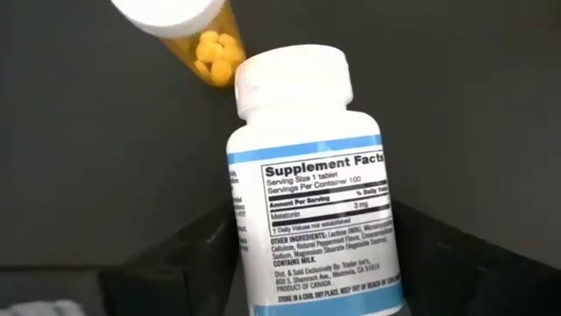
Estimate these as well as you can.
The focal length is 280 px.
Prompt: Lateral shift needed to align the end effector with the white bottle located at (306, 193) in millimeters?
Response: 4 millimetres left

